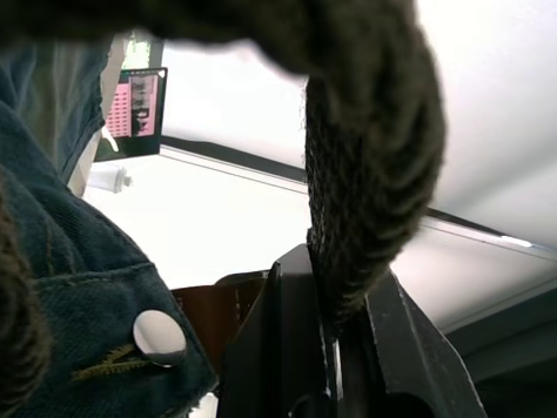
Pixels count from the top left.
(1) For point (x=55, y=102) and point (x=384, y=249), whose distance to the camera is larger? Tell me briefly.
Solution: Of point (x=55, y=102) and point (x=384, y=249), the camera is farther from point (x=55, y=102).
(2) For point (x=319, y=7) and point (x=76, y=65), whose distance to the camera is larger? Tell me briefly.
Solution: Of point (x=319, y=7) and point (x=76, y=65), the camera is farther from point (x=76, y=65).
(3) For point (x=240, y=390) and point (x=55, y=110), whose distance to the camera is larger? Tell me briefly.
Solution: Of point (x=240, y=390) and point (x=55, y=110), the camera is farther from point (x=55, y=110).
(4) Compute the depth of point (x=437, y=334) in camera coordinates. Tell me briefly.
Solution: Looking through the camera, point (x=437, y=334) is about 2.7 inches away.
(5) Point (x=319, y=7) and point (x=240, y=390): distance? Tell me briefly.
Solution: Straight-line distance, point (x=319, y=7) to point (x=240, y=390): 2.0 inches.
